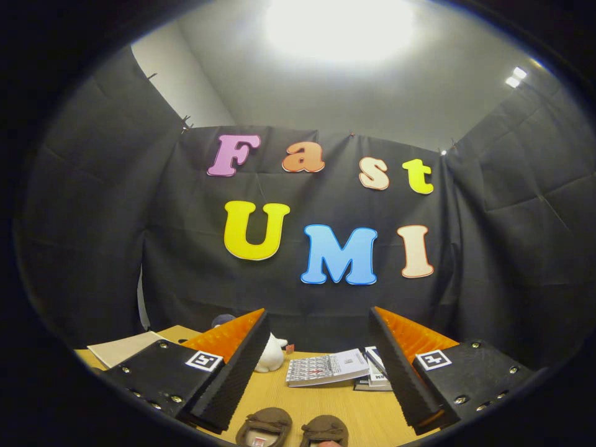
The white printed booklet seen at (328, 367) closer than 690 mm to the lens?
yes
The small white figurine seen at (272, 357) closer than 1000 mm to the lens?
yes
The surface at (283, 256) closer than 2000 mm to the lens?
yes
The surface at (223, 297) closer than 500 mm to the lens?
no
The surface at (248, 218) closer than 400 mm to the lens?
no
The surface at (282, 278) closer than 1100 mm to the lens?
yes
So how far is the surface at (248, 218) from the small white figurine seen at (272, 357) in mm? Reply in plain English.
The distance from the surface at (248, 218) to the small white figurine seen at (272, 357) is 641 mm.
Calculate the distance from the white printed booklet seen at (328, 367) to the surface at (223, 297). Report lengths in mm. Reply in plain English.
The Euclidean distance from the white printed booklet seen at (328, 367) to the surface at (223, 297) measures 547 mm.
